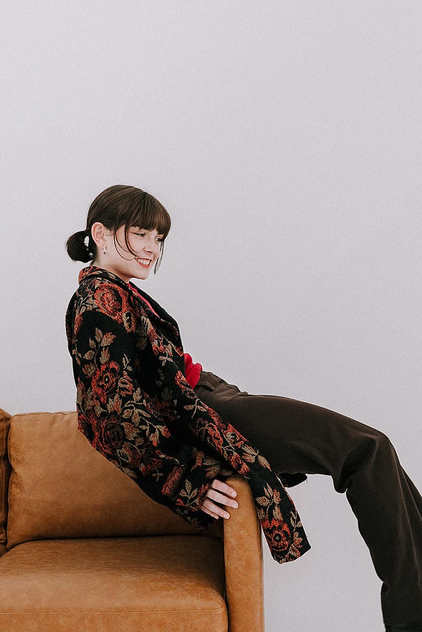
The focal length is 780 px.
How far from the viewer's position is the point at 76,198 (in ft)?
9.81

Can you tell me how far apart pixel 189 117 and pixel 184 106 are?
0.05 m

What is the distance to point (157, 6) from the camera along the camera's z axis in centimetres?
302

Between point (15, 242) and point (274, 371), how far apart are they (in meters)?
1.11

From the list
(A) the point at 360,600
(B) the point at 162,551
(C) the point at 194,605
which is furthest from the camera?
(A) the point at 360,600

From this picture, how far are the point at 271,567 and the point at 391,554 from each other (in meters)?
1.02

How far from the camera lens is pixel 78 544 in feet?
7.46

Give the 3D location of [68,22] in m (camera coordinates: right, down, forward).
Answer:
(-0.55, -1.14, 3.04)

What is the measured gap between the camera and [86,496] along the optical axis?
237cm

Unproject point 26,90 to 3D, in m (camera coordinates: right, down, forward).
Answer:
(-0.72, -0.88, 3.04)

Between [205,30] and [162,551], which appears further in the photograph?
[205,30]

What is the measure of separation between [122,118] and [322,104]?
758 millimetres

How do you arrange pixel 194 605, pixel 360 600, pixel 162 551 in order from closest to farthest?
pixel 194 605 → pixel 162 551 → pixel 360 600

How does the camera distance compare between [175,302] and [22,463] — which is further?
[175,302]

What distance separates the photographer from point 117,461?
1.93 meters

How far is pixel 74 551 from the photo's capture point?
2180mm

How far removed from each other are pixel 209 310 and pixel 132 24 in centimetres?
114

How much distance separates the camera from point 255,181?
293 centimetres

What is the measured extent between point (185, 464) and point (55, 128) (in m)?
1.65

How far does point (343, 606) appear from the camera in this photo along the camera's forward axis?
2.76 metres

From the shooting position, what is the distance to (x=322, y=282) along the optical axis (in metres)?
2.88

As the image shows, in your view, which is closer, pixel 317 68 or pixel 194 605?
pixel 194 605

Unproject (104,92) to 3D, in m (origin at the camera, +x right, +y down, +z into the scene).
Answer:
(-0.41, -0.86, 3.01)
